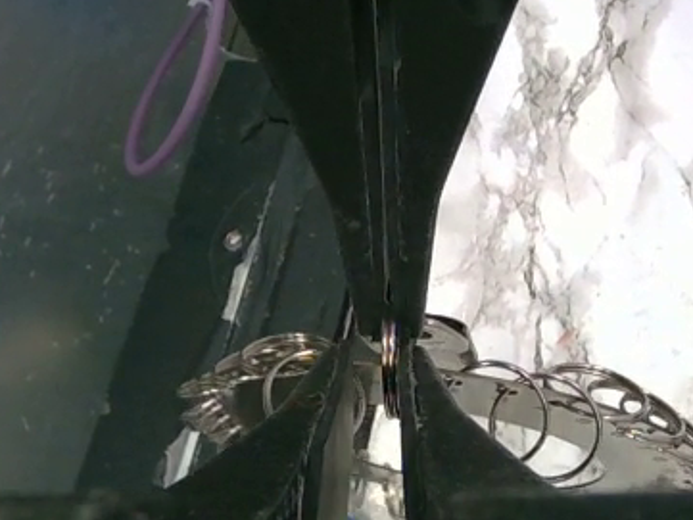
what depth is the surface at x=569, y=164 at -> roughly 42.4 centimetres
Is it the surface at x=611, y=229 or the surface at x=333, y=154 that's closer to the camera? -> the surface at x=333, y=154
Let me know the depth of the surface at x=490, y=8. -> roughly 9.5 centimetres
Please verify whether the lens is less than 76 centimetres from the surface at x=551, y=252. (Y/N) -> Y
Out of the surface at x=404, y=91 and the surface at x=37, y=355, which is closer in? -> the surface at x=404, y=91
